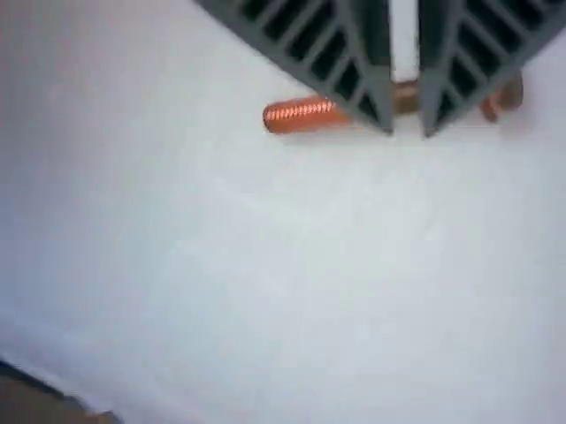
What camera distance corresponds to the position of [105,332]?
21.5cm

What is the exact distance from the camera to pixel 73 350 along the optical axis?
8.27 inches

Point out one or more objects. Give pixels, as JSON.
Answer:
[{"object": "bolt", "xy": [302, 112]}]

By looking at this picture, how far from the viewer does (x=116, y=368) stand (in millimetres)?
216

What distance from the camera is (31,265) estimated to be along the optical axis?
20.7cm

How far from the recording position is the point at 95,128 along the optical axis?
21.9 cm

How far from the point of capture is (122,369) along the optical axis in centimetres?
21.6

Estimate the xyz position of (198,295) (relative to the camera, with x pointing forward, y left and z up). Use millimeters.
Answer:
(230, 43, -51)

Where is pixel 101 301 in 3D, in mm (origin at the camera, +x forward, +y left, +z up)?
(215, 92, -51)

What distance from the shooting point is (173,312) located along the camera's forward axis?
0.226m

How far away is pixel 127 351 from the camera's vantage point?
21.8 centimetres
